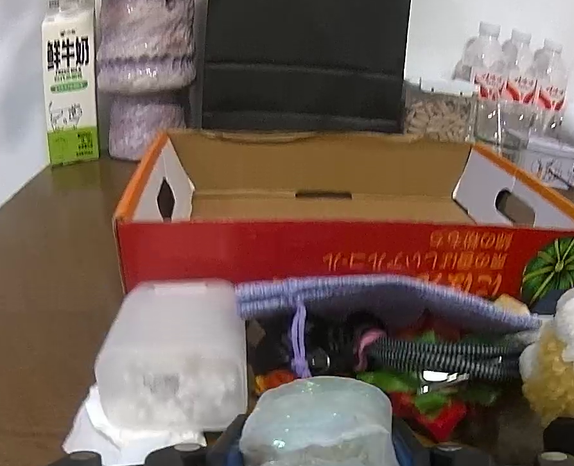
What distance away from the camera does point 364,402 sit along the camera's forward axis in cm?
12.2

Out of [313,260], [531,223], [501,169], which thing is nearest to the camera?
[313,260]

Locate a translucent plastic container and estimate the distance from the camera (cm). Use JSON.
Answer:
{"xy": [169, 354], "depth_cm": 18.8}

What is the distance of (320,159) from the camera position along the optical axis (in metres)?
0.492

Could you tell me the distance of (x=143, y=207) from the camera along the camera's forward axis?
0.997ft

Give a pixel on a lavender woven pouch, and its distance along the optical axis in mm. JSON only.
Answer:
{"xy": [376, 296], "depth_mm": 210}

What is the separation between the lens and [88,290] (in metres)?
0.326

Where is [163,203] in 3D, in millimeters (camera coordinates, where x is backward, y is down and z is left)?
(-359, -24, 94)

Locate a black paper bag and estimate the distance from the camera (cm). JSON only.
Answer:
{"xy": [304, 27], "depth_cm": 57.2}

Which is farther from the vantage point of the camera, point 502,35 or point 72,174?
point 502,35

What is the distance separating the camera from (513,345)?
0.205 meters

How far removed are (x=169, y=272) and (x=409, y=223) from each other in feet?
0.465

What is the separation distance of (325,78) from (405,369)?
46.6cm

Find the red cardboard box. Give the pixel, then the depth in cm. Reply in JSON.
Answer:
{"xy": [357, 257], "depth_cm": 28.1}

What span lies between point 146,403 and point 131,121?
49.3 cm

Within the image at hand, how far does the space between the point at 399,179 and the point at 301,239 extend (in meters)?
0.271

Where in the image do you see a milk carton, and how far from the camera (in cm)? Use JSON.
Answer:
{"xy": [72, 85], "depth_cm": 58.7}

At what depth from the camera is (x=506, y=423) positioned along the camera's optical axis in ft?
0.716

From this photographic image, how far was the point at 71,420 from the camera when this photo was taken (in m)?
0.213

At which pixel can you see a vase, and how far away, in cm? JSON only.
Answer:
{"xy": [144, 71], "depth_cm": 56.2}

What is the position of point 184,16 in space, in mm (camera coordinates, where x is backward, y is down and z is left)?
(-566, -282, 133)

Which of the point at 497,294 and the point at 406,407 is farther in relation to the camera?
the point at 497,294

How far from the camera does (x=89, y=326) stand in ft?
0.941
